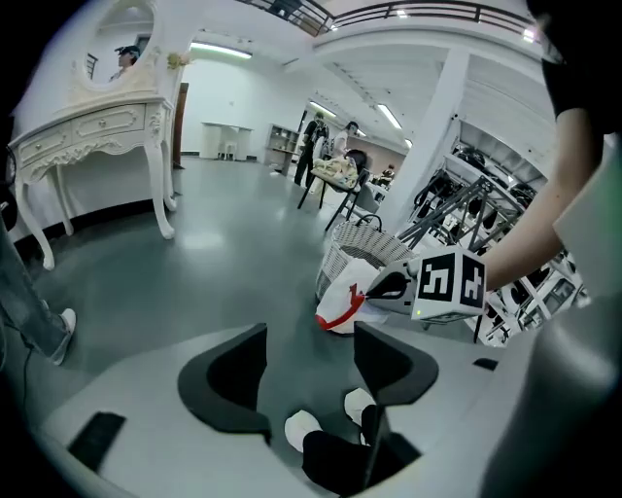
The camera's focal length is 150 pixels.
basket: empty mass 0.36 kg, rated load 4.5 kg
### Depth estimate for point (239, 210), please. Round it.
119 centimetres

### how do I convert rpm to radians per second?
Multiply the rpm by 2π/60, which is about 0.1047.

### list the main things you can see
There's a vanity with a mirror, a basket, a white and red cloth or bag, a gripper with a marker cube, metal racks, a chair with stuff on it and a few people.

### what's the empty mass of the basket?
0.36 kg

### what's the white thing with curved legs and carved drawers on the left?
a dressing table

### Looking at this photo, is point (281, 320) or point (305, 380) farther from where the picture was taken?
Point (281, 320)

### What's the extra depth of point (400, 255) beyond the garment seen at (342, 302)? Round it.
28 centimetres

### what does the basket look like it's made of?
woven wicker

